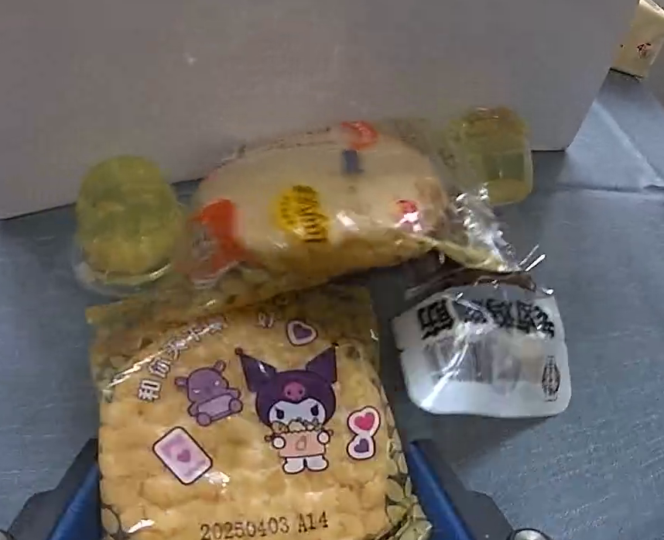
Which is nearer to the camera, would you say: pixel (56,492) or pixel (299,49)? Closer: pixel (56,492)
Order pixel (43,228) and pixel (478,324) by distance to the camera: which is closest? The nearer one is pixel (478,324).
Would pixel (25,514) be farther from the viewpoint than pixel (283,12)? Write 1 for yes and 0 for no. 0
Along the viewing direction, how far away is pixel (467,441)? Close to 0.133 m.
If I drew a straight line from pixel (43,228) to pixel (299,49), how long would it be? Estimated: 0.113 m.
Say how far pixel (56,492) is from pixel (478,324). I get 0.118 m.
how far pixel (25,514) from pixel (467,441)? 0.119 m or so.
